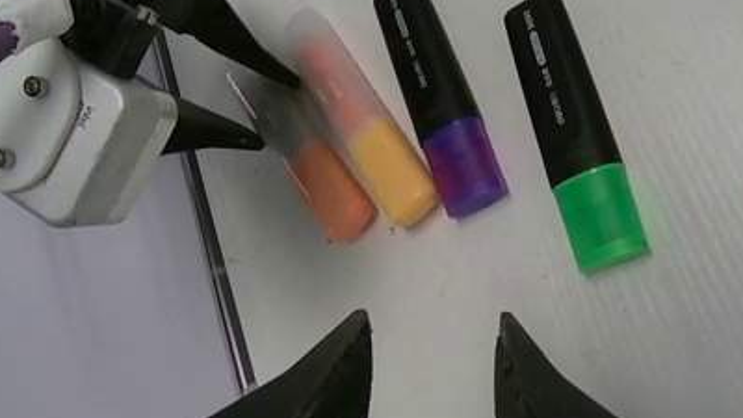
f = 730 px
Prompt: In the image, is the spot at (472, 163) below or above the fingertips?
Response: above

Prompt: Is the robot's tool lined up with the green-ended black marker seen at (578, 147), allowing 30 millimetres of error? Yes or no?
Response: no

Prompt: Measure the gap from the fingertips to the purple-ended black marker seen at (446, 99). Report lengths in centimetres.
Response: approx. 15.4 centimetres

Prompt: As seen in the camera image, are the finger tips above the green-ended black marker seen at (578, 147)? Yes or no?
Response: no

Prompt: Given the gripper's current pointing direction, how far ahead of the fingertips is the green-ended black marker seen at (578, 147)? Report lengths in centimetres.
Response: approx. 10.7 centimetres

